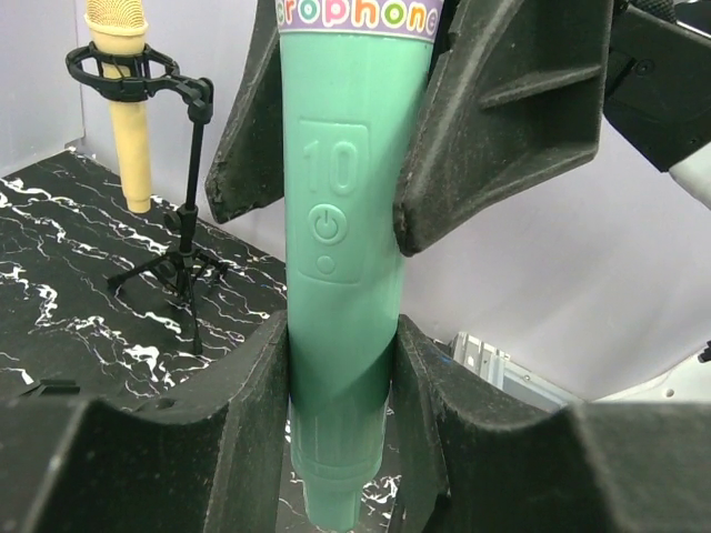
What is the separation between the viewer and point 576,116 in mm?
121

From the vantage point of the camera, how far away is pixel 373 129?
0.094 meters

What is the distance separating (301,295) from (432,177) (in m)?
0.048

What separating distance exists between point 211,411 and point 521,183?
9.2 centimetres

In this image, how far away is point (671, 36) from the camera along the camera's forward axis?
164 millimetres

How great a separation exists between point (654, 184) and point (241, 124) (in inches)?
21.88

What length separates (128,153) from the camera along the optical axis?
458 millimetres

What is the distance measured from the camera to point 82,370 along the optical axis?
490 millimetres

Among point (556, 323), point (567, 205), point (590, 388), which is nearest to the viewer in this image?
point (567, 205)

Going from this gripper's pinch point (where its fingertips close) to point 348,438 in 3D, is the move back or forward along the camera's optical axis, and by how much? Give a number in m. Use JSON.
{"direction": "back", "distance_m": 0.019}

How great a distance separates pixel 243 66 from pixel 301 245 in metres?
0.572

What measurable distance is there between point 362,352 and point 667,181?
0.545 metres

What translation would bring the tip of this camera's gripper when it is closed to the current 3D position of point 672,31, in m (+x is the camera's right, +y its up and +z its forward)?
(0.125, 0.109, 0.014)

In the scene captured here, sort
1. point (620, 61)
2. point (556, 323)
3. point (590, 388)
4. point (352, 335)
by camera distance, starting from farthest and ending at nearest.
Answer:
point (590, 388), point (556, 323), point (620, 61), point (352, 335)

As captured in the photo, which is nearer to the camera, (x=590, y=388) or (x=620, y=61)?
(x=620, y=61)

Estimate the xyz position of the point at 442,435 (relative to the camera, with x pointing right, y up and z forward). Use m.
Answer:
(0.015, -0.026, 0.068)

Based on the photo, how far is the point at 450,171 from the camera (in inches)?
3.62

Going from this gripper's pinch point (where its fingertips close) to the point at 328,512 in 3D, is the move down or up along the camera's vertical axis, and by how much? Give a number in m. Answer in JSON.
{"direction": "down", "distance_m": 0.065}

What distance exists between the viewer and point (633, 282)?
0.587 m

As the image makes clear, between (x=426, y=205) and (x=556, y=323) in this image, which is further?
(x=556, y=323)

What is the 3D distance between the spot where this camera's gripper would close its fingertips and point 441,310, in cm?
59.6

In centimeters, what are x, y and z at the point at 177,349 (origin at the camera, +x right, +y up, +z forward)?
(-21.5, -10.0, 54.9)

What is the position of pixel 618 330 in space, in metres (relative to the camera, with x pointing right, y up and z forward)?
(0.402, -0.089, 0.639)

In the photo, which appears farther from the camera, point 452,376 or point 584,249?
point 584,249

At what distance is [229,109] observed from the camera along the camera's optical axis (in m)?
0.636

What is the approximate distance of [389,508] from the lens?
502mm

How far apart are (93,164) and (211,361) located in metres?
0.428
